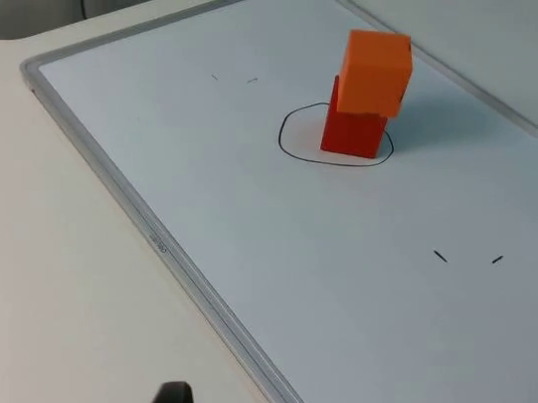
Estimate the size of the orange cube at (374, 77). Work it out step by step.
Physical size ≈ 6.5 cm
Edges: (371, 112), (380, 32)
Apparent size = √((380 - 371)² + (112 - 32)²) = 81 px
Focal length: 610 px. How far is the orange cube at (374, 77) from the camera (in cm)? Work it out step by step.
Distance from the camera = focal length × physical size / apparent size = 610 × 6.5 / 81 = 49.0 cm
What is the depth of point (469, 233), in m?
0.514
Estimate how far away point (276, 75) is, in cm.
65.2
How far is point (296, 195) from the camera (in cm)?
53.6
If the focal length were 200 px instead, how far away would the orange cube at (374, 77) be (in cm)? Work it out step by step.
Distance from the camera = focal length × physical size / apparent size = 200 × 6.5 / 81 = 16.0 cm
